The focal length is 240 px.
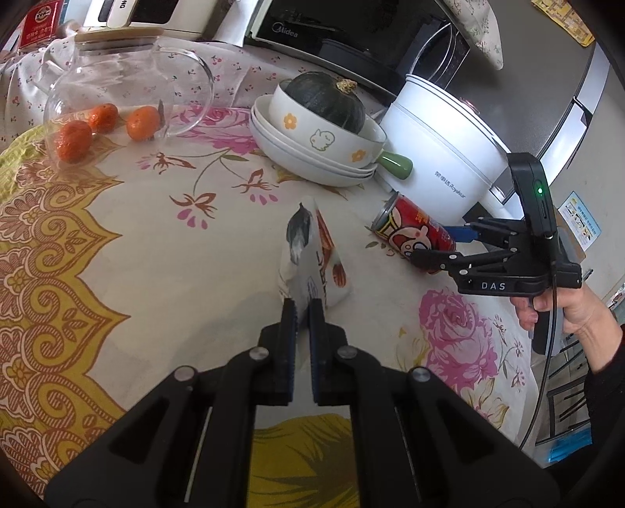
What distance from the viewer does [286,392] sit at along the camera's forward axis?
0.206ft

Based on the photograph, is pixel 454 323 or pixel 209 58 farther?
pixel 209 58

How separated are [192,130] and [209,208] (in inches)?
5.46

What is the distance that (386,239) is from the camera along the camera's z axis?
0.242 metres

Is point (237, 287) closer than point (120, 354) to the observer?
No

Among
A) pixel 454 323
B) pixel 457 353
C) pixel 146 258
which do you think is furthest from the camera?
pixel 454 323

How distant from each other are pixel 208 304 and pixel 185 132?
8.42 inches

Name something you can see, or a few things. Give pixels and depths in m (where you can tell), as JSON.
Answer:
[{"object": "glass jar", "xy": [129, 90]}, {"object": "white snack packet", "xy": [313, 258]}, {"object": "can", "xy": [414, 227], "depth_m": 0.221}]

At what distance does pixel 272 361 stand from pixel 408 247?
0.198 meters

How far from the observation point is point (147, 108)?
0.180 meters

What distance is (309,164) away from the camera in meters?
0.229

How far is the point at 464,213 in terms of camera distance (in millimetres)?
331

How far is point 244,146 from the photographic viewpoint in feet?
0.862

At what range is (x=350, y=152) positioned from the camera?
23.3cm

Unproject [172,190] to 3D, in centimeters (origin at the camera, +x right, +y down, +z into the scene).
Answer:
(-10.7, -4.6, 17.5)

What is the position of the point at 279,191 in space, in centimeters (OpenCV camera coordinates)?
(-2.2, -5.4, 23.3)

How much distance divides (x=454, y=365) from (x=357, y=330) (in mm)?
119

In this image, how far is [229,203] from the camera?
19.3 cm
